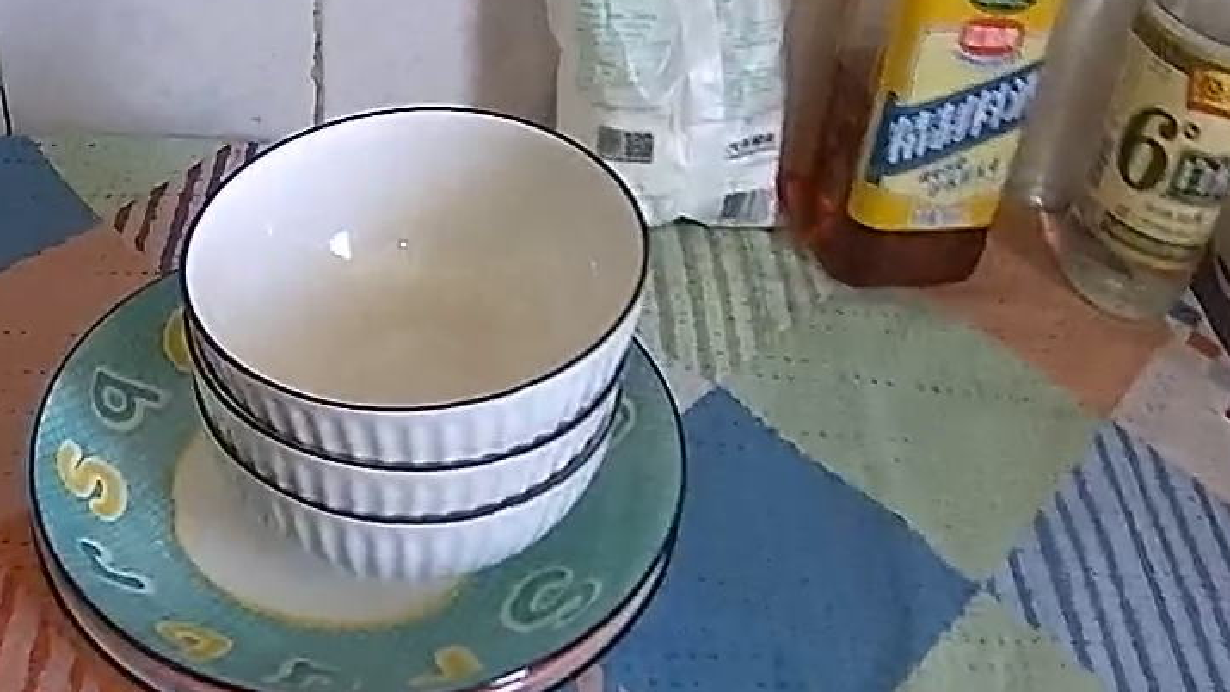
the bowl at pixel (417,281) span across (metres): 0.119
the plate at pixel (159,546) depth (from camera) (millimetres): 392
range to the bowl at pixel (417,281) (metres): 0.358
